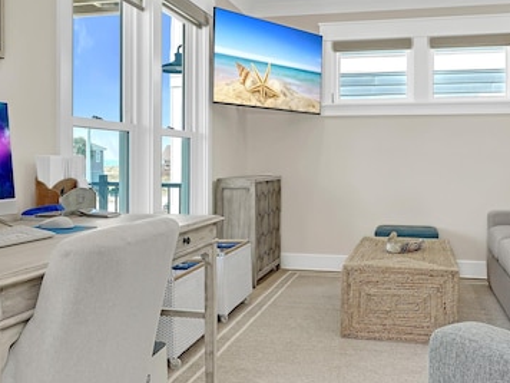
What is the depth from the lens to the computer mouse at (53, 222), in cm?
183.9
